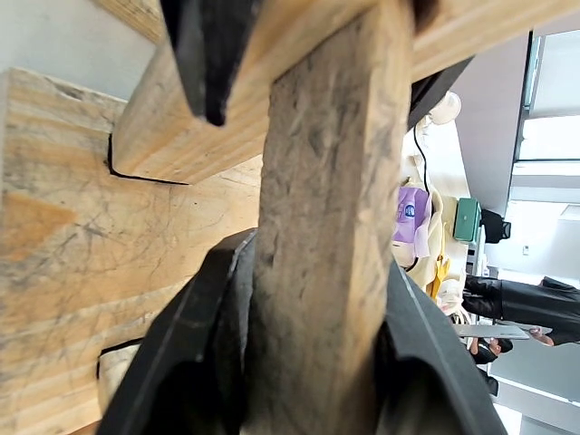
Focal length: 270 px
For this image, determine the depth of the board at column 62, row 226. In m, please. approx. 0.106 meters
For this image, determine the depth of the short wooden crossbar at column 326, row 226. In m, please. approx. 0.056 meters
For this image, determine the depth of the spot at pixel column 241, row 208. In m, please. approx. 0.173 meters
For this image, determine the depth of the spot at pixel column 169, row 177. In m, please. approx. 0.125 meters
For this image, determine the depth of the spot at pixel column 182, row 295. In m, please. approx. 0.064 meters
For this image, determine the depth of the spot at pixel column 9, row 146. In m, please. approx. 0.093 meters
